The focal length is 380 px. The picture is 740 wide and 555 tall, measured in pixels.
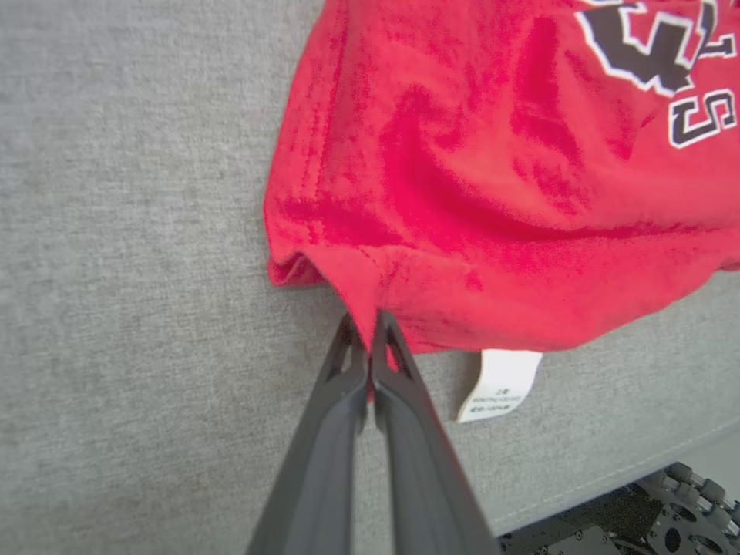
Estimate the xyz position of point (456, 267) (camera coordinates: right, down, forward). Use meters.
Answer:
(0.029, -0.003, 0.125)

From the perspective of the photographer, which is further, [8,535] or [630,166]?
[630,166]

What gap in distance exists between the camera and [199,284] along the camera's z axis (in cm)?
11.0

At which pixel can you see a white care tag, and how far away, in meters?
(501,382), 0.141 meters

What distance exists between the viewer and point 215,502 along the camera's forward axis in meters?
0.12

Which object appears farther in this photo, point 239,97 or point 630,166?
point 630,166

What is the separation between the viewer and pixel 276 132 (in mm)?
122

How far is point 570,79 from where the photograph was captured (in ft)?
0.44

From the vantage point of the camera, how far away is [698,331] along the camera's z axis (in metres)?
0.18

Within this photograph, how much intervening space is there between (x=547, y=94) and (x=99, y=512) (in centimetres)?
19.6

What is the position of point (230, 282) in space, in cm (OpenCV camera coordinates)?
(-4.1, 0.2, 11.3)

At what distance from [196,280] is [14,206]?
51 mm

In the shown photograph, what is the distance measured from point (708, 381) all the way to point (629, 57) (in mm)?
162

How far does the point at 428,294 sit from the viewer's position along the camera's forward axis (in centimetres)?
11.7

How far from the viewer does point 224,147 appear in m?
0.12

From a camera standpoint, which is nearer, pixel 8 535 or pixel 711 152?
pixel 8 535

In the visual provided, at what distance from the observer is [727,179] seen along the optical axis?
0.17 meters

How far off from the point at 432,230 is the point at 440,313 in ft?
0.10
